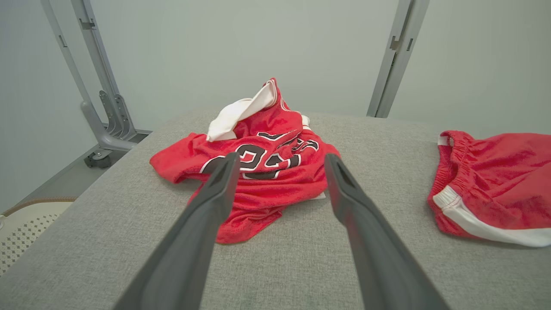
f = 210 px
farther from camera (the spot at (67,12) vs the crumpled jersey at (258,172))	spot at (67,12)
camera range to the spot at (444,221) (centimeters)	21.2
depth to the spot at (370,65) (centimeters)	66.5
